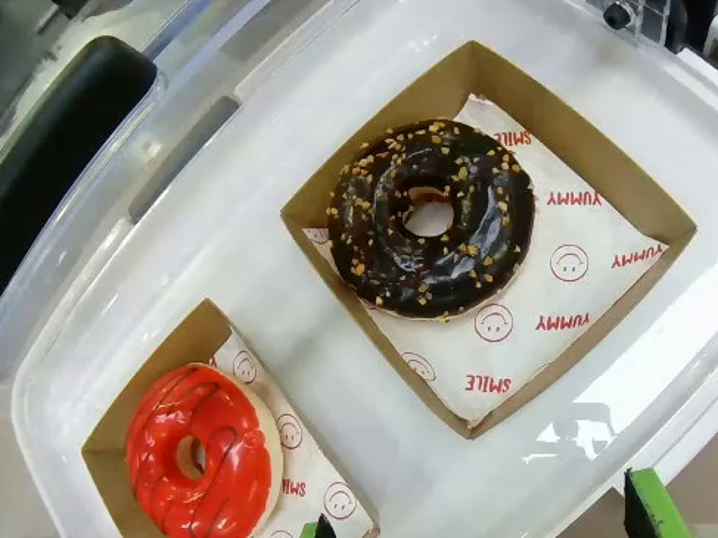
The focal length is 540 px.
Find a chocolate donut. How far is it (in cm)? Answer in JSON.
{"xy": [413, 274], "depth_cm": 22.5}
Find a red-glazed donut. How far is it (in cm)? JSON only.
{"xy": [210, 513], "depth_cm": 23.1}
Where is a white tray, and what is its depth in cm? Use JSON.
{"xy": [469, 507], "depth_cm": 23.0}
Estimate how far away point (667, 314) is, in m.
0.221
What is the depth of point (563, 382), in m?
0.228
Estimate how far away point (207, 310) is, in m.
0.258
